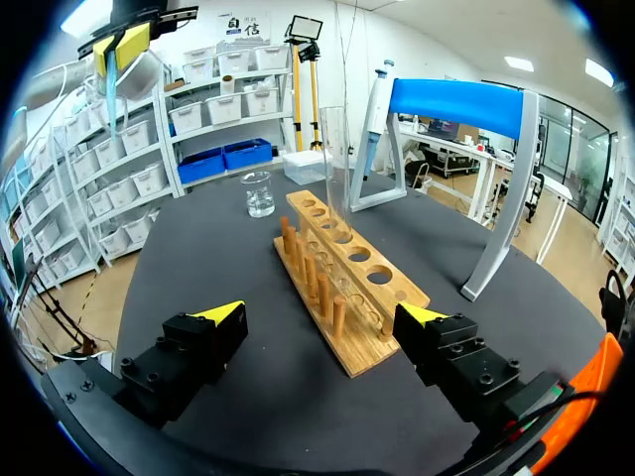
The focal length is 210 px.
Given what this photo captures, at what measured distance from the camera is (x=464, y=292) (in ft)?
0.726

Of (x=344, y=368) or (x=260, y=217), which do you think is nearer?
(x=344, y=368)

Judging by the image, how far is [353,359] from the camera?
0.167 metres

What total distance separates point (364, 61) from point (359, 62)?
8.9cm

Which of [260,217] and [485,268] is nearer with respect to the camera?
[485,268]

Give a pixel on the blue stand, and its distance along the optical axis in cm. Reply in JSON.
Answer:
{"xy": [456, 104], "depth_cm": 20.0}

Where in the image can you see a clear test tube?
[336,160]

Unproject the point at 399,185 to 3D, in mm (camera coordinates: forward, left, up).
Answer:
(471, -187, 109)

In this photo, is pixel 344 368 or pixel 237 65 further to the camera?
pixel 237 65

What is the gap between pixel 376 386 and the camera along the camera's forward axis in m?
0.151

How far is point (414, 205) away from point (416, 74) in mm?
3478

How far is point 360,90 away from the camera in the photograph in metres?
2.278

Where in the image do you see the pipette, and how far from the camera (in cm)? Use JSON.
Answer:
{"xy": [373, 119], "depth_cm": 30.7}

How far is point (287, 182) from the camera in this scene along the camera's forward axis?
23.27 inches

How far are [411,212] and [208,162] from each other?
1635 millimetres

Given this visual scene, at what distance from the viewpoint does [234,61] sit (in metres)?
1.200

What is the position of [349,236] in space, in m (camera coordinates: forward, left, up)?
(0.204, -0.028, -0.005)

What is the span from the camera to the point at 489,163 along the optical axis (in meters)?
1.204

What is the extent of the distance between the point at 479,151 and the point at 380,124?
162.4 cm

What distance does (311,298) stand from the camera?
0.764 feet
